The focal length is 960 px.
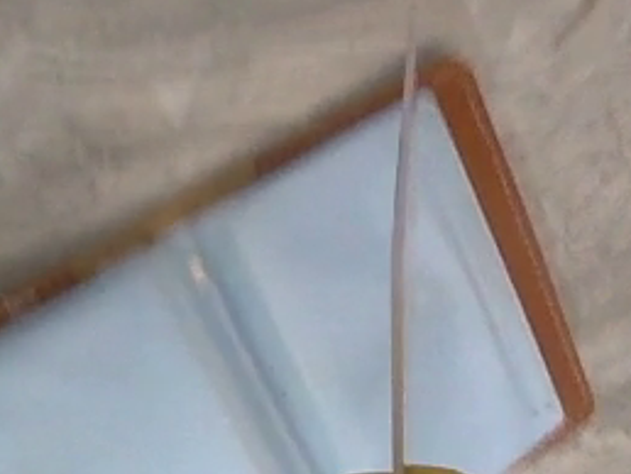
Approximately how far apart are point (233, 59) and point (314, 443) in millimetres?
85

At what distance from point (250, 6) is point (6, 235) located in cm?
6.9

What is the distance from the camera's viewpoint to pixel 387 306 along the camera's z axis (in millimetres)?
218

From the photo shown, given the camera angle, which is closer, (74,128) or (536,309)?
(74,128)

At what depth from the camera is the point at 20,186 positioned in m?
0.191

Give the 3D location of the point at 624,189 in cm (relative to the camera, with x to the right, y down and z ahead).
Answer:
(8.6, -1.3, 26.0)

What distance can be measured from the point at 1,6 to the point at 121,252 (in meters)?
0.054

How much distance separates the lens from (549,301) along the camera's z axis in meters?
0.242

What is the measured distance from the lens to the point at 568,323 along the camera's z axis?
0.843 feet

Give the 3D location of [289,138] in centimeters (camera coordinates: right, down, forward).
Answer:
(-0.5, -2.2, 21.4)

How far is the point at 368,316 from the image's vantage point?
216 mm

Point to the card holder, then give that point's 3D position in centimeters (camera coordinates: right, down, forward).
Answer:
[177, 399], at (-2.8, 3.3, 19.9)

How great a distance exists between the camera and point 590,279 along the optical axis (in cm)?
25.8

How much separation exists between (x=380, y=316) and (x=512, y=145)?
0.059 m

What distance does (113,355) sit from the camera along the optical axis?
0.193 m

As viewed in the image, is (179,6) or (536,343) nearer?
(179,6)

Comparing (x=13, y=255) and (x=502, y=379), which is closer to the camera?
(x=13, y=255)

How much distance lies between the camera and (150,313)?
0.640ft
